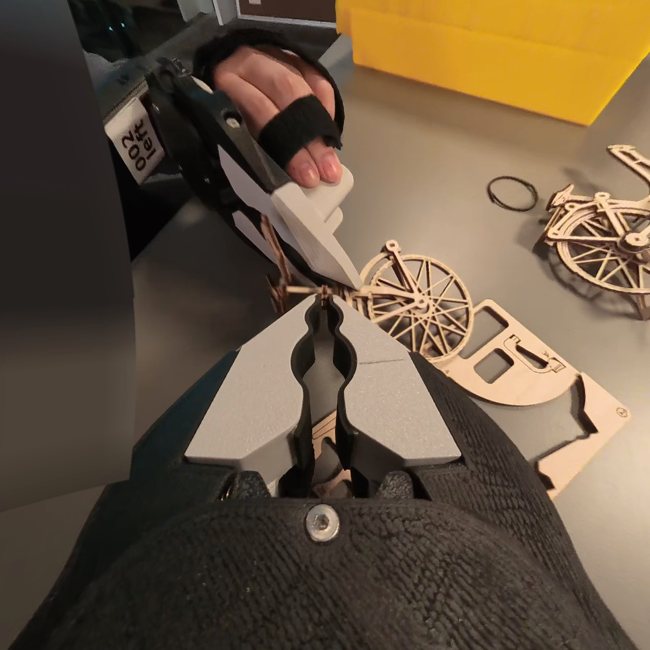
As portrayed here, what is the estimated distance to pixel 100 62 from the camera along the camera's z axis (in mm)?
171

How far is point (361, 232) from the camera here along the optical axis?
8.67 inches

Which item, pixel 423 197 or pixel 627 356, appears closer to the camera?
pixel 627 356

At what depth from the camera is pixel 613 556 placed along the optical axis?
12.4 centimetres

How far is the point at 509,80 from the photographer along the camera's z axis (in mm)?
272

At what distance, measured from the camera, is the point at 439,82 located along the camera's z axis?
308 mm

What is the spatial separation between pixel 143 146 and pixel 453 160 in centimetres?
24.1

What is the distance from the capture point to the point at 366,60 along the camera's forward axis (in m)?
0.334

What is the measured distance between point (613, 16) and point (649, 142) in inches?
4.24

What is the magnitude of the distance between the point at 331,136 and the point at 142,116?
0.361 ft

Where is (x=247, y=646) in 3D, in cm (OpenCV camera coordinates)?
(-1.0, 4.3, 3.8)

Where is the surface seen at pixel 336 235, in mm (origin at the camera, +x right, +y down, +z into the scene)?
(9, -69, 220)

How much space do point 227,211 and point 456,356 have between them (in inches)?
6.94

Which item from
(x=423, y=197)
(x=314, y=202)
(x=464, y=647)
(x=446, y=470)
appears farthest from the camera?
(x=423, y=197)

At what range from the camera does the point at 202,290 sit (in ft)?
0.661

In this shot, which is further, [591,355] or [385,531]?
[591,355]

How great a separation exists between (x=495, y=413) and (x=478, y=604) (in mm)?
132

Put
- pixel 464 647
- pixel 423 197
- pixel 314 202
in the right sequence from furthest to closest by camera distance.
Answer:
pixel 423 197
pixel 314 202
pixel 464 647

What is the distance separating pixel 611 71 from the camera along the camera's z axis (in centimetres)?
22.9

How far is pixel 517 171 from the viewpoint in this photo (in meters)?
0.243

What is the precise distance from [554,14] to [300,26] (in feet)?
9.079

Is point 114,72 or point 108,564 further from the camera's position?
point 114,72

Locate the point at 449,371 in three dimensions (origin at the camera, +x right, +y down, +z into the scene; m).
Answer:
(0.070, 0.026, 0.162)
